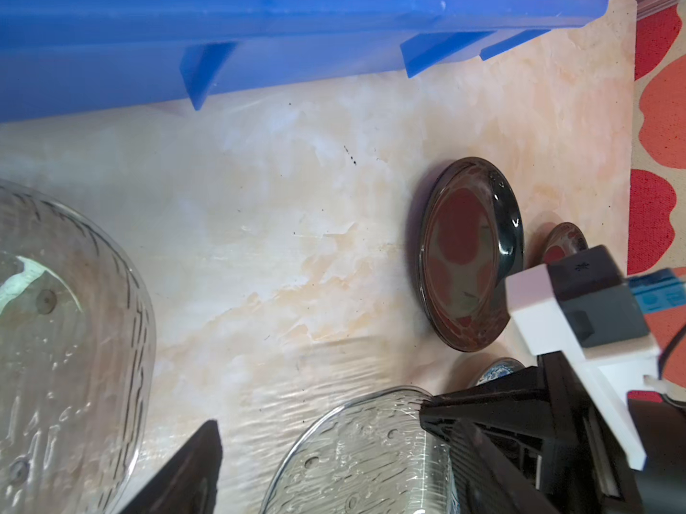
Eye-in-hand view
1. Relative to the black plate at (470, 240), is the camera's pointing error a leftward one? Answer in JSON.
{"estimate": "yes"}
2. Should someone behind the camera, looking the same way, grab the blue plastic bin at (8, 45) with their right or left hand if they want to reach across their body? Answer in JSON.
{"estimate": "right"}
